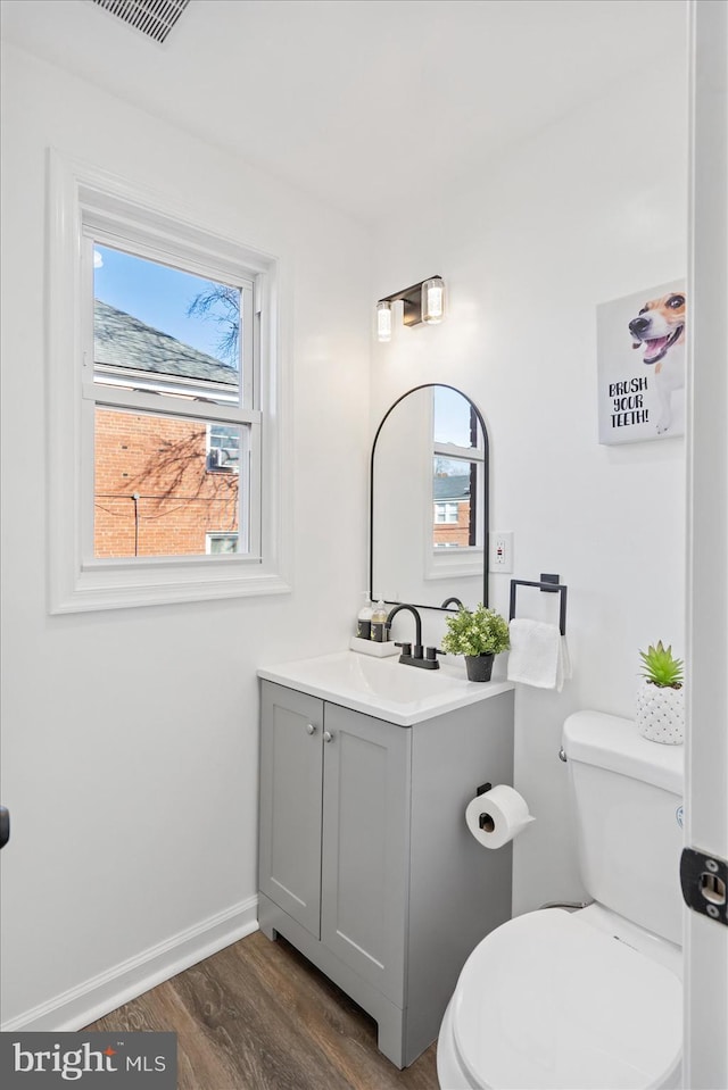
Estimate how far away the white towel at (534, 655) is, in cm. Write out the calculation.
Opposite edges: (537, 620), (537, 688)
True size ≈ 19.6 cm
Size in the image = 688 - 620 = 68 px
Focal length ≈ 600 px
Distance from the camera = focal length * true size / size in the image = 600 * 19.6 / 68 = 172.9 cm
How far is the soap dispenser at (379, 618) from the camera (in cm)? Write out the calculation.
Opposite edges: (380, 600), (378, 642)
True size ≈ 15.7 cm
Size in the image = sqrt((380 - 378)^2 + (642 - 600)^2) = 42 px
Distance from the camera = focal length * true size / size in the image = 600 * 15.7 / 42 = 224.3 cm
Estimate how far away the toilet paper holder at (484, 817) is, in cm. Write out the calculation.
Opposite edges: (484, 783), (487, 832)
True size ≈ 13.7 cm
Size in the image = sqrt((487 - 484)^2 + (832 - 783)^2) = 49 px
Distance from the camera = focal length * true size / size in the image = 600 * 13.7 / 49 = 167.8 cm
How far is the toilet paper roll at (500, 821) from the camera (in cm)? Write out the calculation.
Opposite edges: (470, 833), (524, 798)
True size ≈ 17.4 cm
Size in the image = sqrt((524 - 470)^2 + (833 - 798)^2) = 64 px
Distance from the camera = focal length * true size / size in the image = 600 * 17.4 / 64 = 163.1 cm
